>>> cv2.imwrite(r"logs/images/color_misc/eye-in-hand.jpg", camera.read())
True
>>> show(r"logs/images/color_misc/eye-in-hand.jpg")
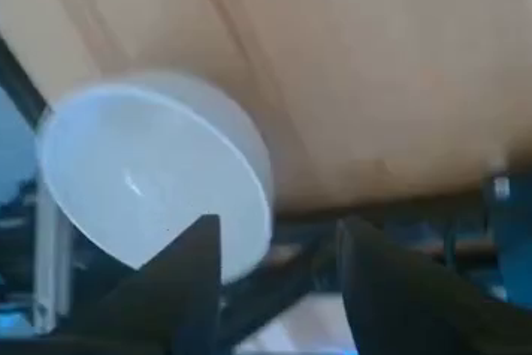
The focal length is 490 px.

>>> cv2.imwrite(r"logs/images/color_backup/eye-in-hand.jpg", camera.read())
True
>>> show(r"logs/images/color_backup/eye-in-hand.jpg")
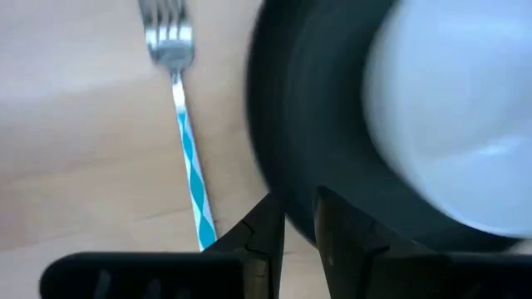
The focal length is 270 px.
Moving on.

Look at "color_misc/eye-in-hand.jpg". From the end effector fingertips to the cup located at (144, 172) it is 9.6 inches.
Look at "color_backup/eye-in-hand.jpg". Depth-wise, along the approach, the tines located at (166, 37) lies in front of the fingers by 3.6 inches.
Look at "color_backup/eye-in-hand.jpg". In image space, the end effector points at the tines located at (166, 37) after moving up.
